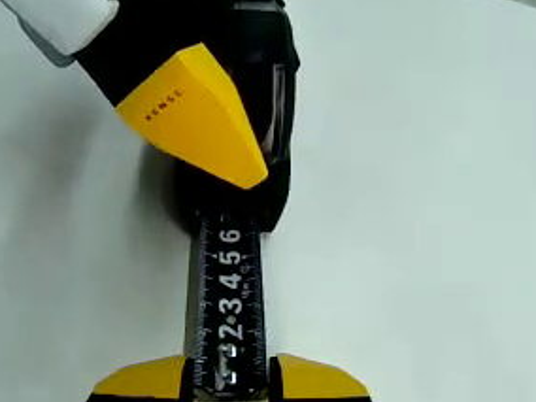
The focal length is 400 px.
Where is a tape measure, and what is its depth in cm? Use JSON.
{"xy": [227, 336], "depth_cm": 11.1}
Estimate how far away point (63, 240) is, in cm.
15.1
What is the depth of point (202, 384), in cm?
10.2
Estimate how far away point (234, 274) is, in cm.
13.0
